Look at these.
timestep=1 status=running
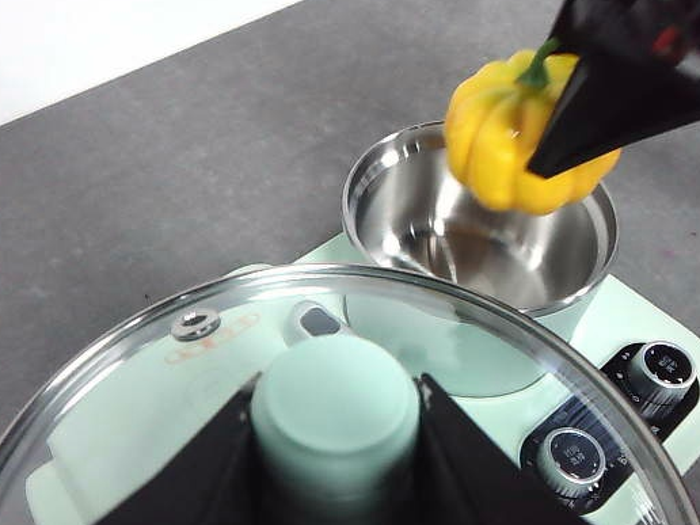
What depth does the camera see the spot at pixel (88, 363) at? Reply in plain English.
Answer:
Its depth is about 15.8 cm.
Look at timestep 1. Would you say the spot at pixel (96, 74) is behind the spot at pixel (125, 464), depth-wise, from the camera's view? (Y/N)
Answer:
Y
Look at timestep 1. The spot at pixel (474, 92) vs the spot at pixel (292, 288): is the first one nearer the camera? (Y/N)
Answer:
N
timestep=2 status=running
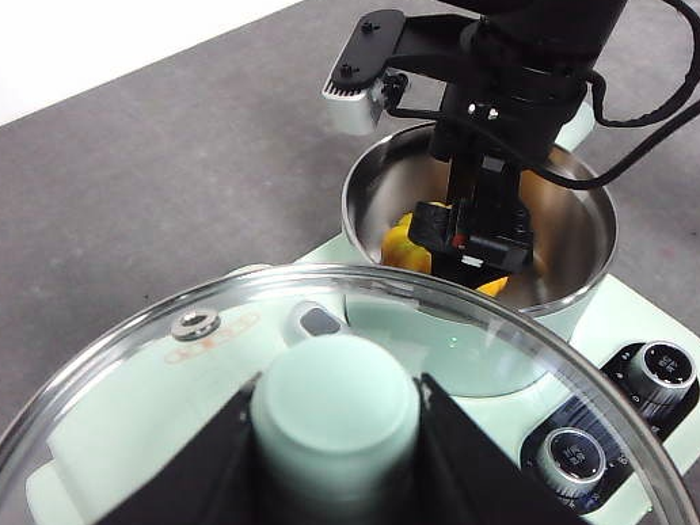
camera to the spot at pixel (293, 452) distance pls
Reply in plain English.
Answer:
Around 10.0 cm.
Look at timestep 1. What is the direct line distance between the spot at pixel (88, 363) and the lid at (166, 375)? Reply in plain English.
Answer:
It's about 2.0 cm.
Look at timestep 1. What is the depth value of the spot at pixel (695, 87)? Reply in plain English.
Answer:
Depth: 25.6 cm.
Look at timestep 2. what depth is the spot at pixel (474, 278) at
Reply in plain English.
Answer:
Close to 34.8 cm.
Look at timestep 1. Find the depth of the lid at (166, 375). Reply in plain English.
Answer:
Depth: 15.9 cm.
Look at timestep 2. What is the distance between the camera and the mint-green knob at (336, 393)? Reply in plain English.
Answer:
Somewhere near 10.7 cm.
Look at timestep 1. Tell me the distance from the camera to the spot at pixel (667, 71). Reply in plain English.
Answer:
25.6 cm, roughly.
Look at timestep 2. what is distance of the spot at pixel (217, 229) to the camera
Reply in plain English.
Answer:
Estimated at 53.4 cm.
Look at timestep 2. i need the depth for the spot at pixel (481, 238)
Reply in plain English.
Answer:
Close to 32.4 cm.
